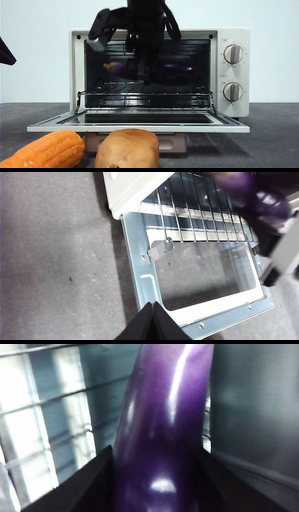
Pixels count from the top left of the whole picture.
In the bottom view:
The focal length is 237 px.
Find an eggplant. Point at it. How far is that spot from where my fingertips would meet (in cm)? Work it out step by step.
Where the fingertips would meet: pixel (152, 451), depth ≈ 12.3 cm
Eggplant: pixel (167, 428), depth ≈ 8.9 cm
Forward = object depth - fingertip depth = 8.9 - 12.3 = -3.4 cm
Right of the fingertips ≈ 0.5 cm
Down from the fingertips ≈ -1.7 cm
Straight-line distance = sqrt(forward^2 + right^2 + down^2) = sqrt((-3.4)^2 + 0.5^2 + (-1.7)^2) = 3.8 cm
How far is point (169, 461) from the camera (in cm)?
8.9
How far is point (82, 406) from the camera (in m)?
0.20
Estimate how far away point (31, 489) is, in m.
0.19
